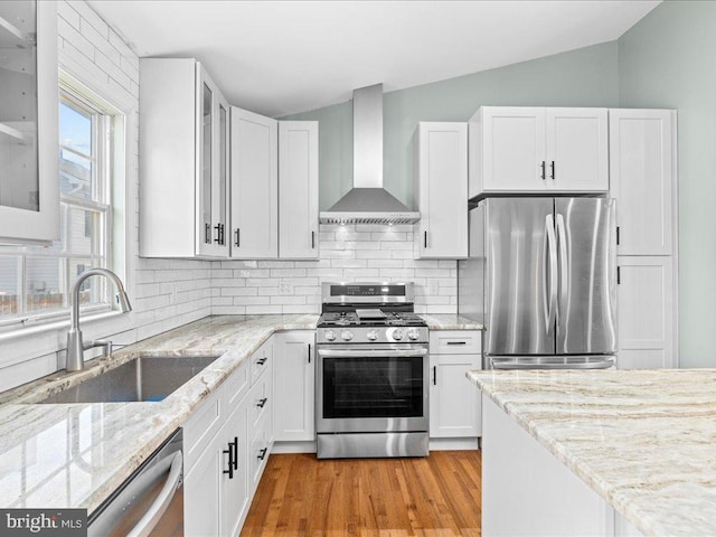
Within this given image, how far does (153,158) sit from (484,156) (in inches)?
86.2

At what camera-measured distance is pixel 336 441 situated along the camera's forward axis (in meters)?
3.22

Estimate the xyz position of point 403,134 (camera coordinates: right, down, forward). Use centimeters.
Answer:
(39, -114, 400)

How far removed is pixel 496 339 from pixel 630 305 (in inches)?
40.3

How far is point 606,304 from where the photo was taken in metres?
3.21

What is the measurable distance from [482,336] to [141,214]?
7.67ft

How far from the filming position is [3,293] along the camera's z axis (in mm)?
1674

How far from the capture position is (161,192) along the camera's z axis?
262 cm

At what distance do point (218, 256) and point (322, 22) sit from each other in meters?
1.57

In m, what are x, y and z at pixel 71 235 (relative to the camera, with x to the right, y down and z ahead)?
(-1.31, -0.15, 2.13)

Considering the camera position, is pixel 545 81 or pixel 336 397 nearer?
pixel 336 397

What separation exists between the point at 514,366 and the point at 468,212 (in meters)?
1.21

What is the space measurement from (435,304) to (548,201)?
4.23 feet

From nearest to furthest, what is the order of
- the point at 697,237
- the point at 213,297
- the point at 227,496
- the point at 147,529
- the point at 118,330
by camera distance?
the point at 147,529
the point at 227,496
the point at 118,330
the point at 697,237
the point at 213,297

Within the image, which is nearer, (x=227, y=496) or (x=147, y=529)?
(x=147, y=529)

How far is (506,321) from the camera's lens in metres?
3.21

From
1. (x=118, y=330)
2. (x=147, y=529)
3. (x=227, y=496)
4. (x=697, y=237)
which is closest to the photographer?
(x=147, y=529)

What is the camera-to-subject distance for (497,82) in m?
3.98

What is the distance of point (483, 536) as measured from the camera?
71.9 inches

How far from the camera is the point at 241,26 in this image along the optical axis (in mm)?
2549

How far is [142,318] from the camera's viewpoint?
103 inches

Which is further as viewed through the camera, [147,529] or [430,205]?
[430,205]

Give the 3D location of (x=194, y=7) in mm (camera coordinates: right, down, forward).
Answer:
(-802, -1279, 2287)
